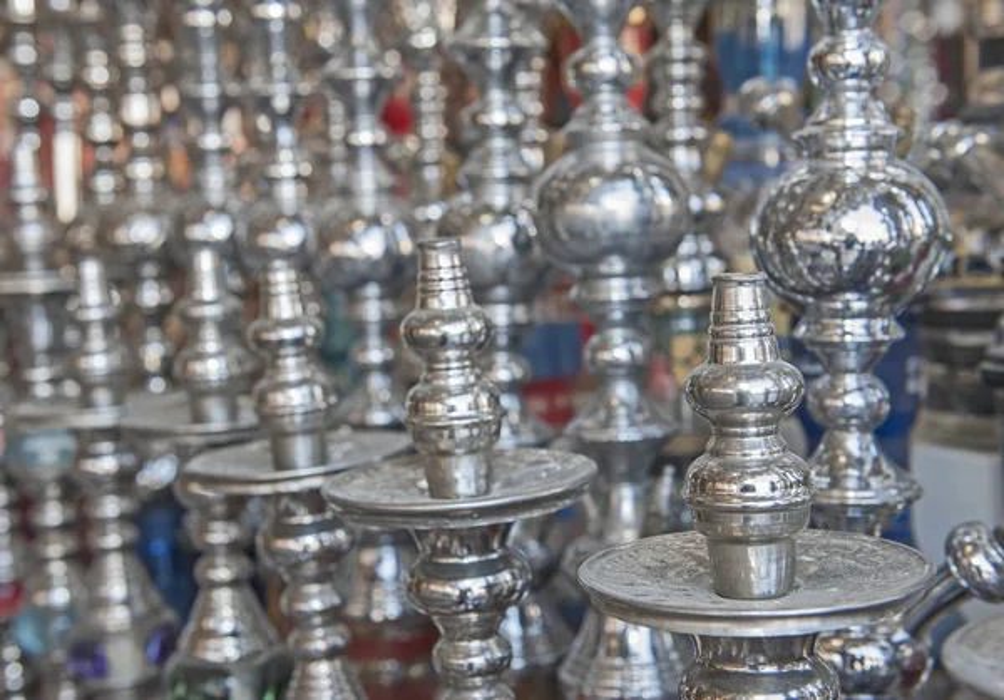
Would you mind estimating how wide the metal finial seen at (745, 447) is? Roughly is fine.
Around 4cm across.
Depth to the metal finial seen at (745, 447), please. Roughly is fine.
Roughly 84cm.
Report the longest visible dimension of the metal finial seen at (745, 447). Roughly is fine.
It's 12cm long.
